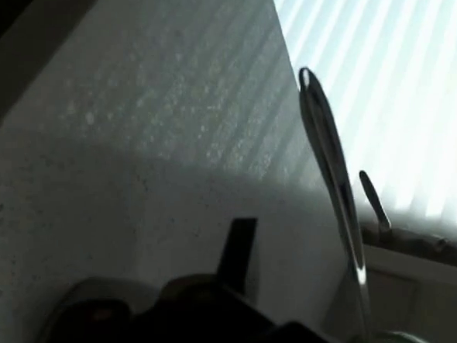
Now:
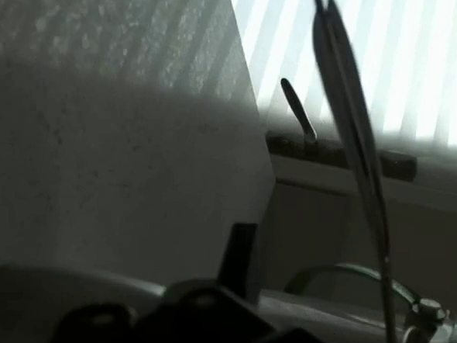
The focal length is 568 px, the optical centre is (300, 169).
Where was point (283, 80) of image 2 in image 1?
[361, 172]
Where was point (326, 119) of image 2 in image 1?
[401, 210]
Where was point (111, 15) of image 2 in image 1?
[193, 99]
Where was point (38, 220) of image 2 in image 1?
[124, 246]
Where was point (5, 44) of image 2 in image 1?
[114, 113]
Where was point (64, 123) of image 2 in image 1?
[151, 175]
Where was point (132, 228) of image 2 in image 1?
[200, 273]
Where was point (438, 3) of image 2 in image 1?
out of view
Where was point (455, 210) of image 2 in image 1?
out of view
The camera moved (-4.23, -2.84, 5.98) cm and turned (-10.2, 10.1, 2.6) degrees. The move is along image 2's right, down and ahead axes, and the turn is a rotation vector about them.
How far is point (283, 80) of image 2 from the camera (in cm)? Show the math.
Same point in image 1: (361, 172)
Lens distortion: small
Corrected for the turn = (361, 172) rotated by (10.2, -10.1, -2.6) degrees = (258, 69)
Shift in x = 258 - 283 = -25 px
Pixels from centre = 258 - 300 = -42 px
Depth = (focal length · move right - pixels from centre · move ahead) / shift = (568 · (-4.23) - (-42) · 5.98) / (-25) = (-2402.64 - (-251.16)) / (-25) = -2151.48 / (-25) = 86.1 cm
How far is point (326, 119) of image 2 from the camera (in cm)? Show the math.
Same point in image 1: (401, 210)
Lens distortion: small
Corrected for the turn = (401, 210) rotated by (10.2, -10.1, -2.6) degrees = (299, 106)
Shift in x = 299 - 326 = -27 px
Pixels from centre = 299 - 300 = -1 px
Depth = (focal length · move right - pixels from centre · move ahead) / shift = (568 · (-4.23) - (-1) · 5.98) / (-27) = (-2402.64 - (-5.98)) / (-27) = -2396.66 / (-27) = 88.8 cm
